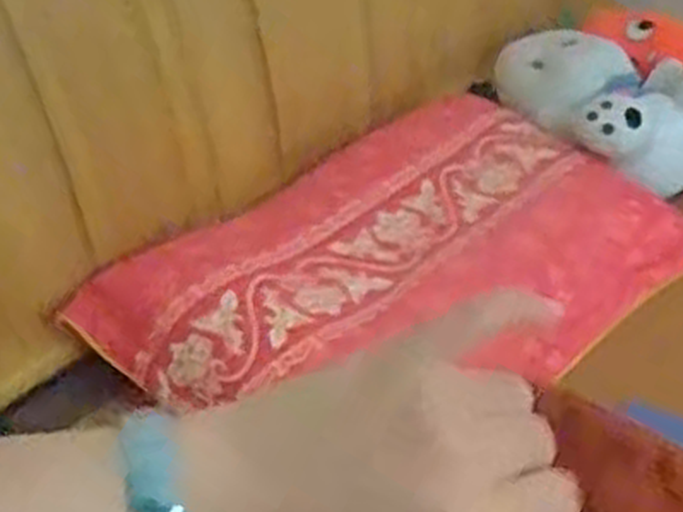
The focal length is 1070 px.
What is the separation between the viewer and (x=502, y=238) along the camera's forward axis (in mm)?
1160

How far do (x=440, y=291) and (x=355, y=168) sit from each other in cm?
19.9

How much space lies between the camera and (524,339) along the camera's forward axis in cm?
110.3

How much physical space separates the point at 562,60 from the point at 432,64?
0.577 feet

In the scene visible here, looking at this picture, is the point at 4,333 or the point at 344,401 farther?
the point at 4,333

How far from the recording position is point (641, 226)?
1173 millimetres

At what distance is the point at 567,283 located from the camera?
108.9 centimetres

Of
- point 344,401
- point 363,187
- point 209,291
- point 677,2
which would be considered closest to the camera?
point 344,401

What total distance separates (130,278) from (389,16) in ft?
1.655

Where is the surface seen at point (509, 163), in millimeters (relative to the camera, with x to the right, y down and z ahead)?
(204, -113, 1285)

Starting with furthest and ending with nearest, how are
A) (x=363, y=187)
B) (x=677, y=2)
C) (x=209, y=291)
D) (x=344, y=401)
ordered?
(x=677, y=2) → (x=363, y=187) → (x=209, y=291) → (x=344, y=401)

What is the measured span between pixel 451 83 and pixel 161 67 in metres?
0.455

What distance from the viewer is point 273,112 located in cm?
125.3

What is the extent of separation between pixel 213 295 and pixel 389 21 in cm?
50.4

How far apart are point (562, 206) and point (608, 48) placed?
0.316 metres

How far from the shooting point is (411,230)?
120.7cm

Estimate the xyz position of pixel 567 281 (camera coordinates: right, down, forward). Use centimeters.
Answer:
(23.4, 2.6, 108.8)

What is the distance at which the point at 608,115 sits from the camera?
1.244 meters

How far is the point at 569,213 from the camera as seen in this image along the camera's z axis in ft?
3.820

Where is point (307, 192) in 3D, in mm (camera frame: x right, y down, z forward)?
(-39, -72, 1226)

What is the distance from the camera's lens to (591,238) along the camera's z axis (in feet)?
3.595

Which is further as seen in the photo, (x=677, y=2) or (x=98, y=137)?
(x=677, y=2)

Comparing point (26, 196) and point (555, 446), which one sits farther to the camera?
point (26, 196)
